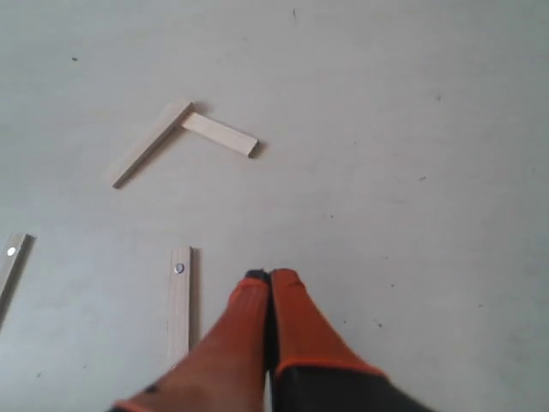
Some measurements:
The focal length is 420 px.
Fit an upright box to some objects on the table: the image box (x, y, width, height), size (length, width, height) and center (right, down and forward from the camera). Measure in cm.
wooden block: [109, 100, 85, 89]; [10.5, 2.3, 1.6]; [-11.8, -6.0, 40.2] cm

